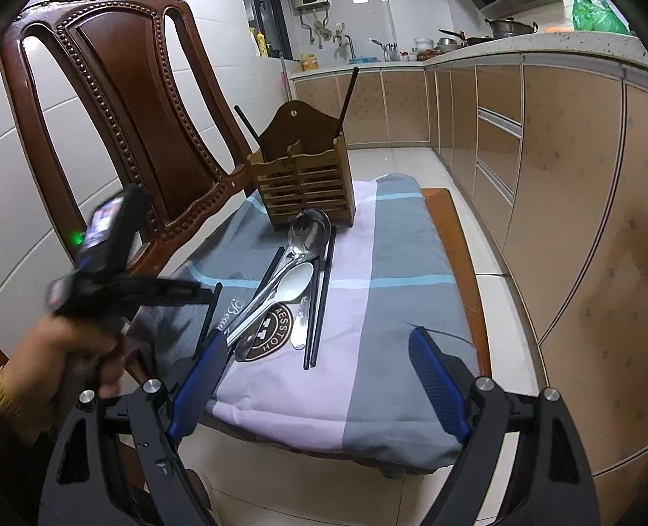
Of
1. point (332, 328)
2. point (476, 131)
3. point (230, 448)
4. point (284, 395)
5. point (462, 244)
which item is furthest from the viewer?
point (476, 131)

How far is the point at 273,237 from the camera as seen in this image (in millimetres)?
408

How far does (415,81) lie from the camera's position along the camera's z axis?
167.9 cm

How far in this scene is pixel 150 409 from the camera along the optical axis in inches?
2.37

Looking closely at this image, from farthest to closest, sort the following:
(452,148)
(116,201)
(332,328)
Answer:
(452,148) > (332,328) > (116,201)

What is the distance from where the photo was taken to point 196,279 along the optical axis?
0.34 m

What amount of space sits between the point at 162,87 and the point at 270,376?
0.46 meters

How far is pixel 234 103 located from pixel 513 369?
1.62 meters

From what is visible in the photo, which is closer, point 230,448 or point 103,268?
point 103,268

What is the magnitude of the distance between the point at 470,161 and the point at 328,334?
121.3 centimetres

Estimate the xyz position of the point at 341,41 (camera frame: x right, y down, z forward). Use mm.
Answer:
(179, -2118, 1835)

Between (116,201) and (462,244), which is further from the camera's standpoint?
(462,244)

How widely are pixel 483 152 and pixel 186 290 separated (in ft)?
3.75

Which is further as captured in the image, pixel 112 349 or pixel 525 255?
pixel 525 255

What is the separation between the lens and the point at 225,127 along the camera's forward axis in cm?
45.2

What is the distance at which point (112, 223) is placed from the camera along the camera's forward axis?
0.469 ft

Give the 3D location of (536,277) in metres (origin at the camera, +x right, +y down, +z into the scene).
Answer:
(0.593, 0.039, 0.553)

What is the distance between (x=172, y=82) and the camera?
0.31 m

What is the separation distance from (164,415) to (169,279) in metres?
0.13

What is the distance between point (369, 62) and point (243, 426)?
99.64 inches

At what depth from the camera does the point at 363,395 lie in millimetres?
189

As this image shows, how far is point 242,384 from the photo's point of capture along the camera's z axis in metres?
0.21

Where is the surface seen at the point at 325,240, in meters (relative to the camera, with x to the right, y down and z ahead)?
(0.002, -0.027, 0.318)
